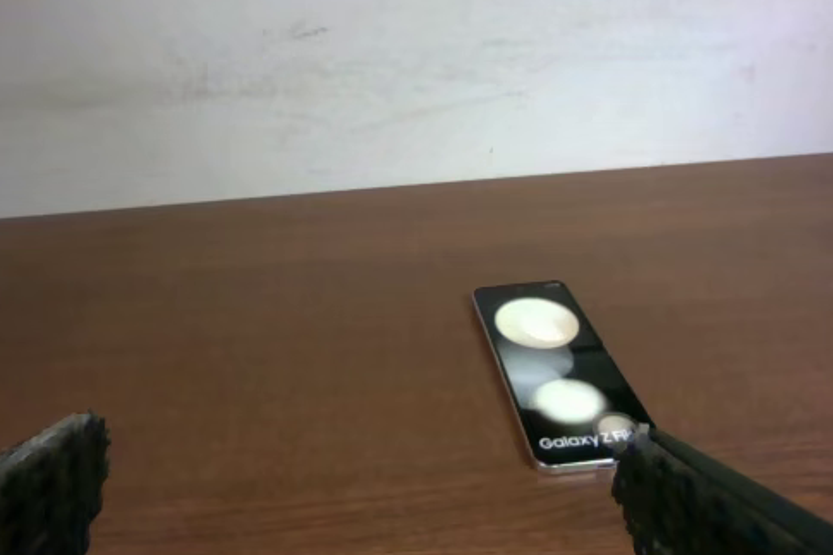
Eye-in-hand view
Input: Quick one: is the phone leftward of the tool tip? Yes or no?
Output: No.
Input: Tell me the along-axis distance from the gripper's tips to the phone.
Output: 18.1 cm.
